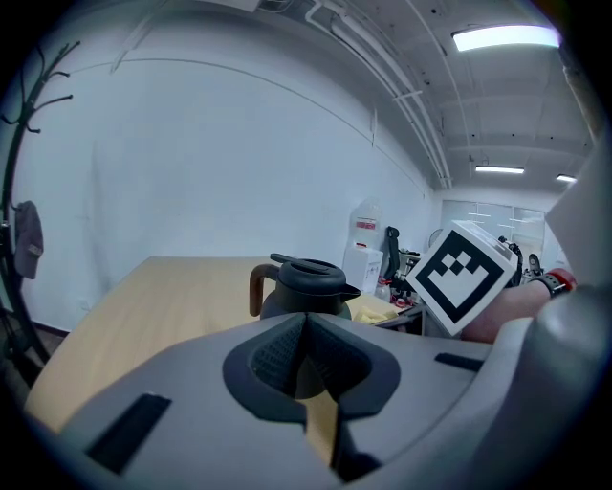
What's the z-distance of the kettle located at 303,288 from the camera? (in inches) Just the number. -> 6.4
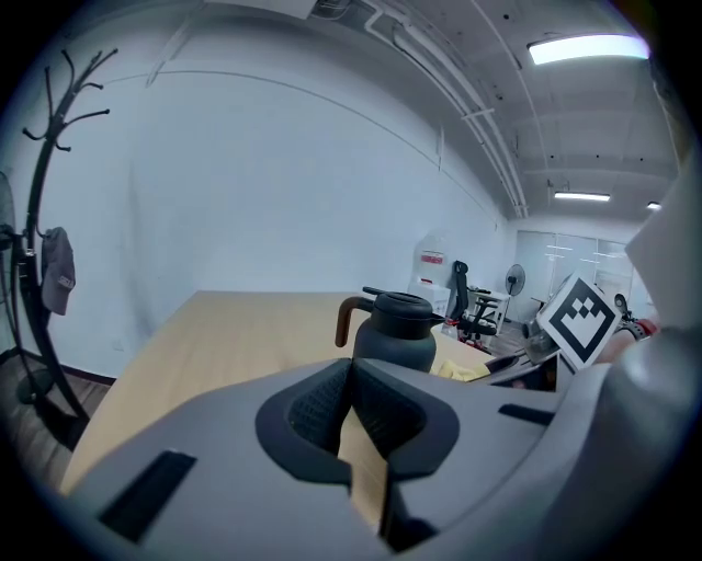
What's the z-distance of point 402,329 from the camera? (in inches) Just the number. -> 9.0
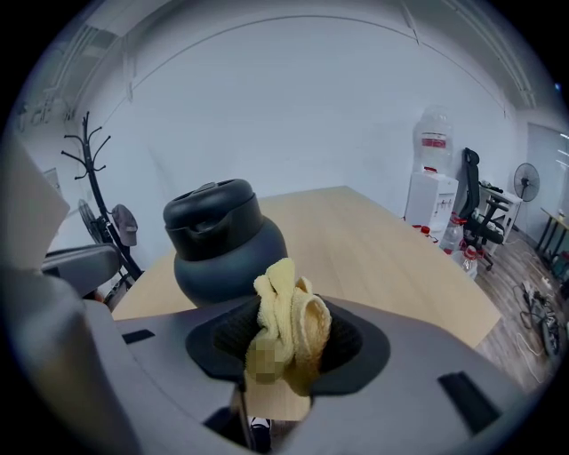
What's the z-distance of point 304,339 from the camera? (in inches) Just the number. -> 2.9
